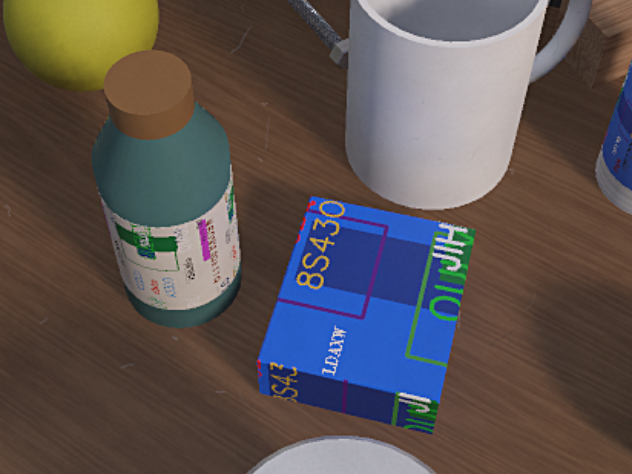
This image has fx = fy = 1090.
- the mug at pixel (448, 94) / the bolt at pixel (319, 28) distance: 0.136 meters.
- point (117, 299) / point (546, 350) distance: 0.182 meters.
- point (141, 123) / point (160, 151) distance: 0.015 meters.
